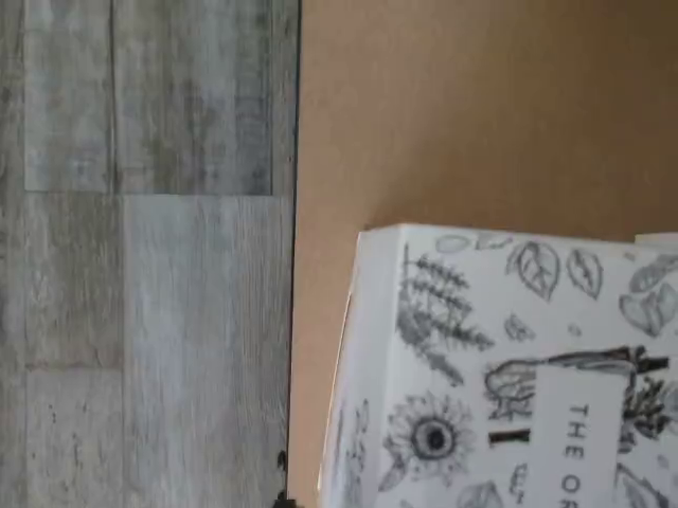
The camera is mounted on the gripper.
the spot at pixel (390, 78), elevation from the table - 0.000 metres
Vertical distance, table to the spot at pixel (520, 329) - 0.185 metres
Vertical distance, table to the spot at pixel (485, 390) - 0.185 metres
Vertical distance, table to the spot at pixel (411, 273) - 0.182 metres
